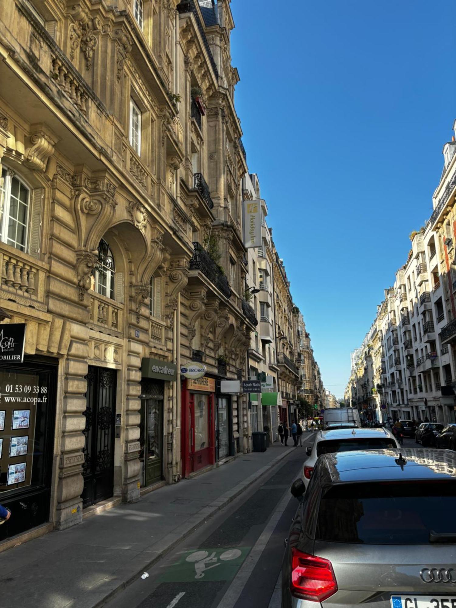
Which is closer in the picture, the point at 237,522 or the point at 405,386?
the point at 237,522

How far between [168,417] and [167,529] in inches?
236

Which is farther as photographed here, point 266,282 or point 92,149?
point 266,282

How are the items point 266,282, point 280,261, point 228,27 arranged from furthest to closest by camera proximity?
point 280,261
point 266,282
point 228,27

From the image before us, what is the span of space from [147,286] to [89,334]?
297cm

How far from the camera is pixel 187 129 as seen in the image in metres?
18.3

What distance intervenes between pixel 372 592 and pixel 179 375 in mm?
12640

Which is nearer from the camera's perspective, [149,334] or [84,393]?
[84,393]

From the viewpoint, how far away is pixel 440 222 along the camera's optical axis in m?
41.5

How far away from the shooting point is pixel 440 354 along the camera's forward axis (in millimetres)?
46094

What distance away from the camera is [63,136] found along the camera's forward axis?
832cm

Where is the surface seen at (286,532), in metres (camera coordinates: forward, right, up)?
(7.74, 0.99, -3.86)

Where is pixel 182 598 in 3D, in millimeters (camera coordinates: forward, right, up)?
(5133, -514, -3305)

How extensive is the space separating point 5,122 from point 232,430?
61.7ft

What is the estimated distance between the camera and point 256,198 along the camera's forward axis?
37094 millimetres

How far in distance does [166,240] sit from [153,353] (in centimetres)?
333

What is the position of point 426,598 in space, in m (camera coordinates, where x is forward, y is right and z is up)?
(2.53, 1.10, -1.63)

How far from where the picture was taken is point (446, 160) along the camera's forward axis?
4231 cm

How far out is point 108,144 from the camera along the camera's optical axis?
10.0 m

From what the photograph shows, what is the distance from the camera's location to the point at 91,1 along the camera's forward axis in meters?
10.1

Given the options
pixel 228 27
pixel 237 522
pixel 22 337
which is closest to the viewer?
pixel 22 337

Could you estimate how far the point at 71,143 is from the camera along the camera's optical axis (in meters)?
8.57

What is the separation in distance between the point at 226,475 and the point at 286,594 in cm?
1356
